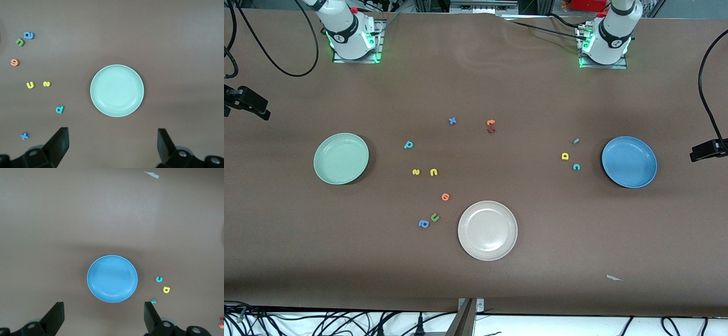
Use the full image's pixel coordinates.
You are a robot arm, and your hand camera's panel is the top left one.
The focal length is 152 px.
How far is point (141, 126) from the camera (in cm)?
60.0
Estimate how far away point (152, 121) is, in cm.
59.7
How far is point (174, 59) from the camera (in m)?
0.564
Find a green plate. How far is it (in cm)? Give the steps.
Pixel: (116, 90)
Endpoints: (90, 90), (144, 90)
Apparent size = 144 - 90 = 54 px
Physical size ≈ 20.0 cm
Depth = focal length · physical size / apparent size = 152 · 20.0 / 54 = 56.3 cm
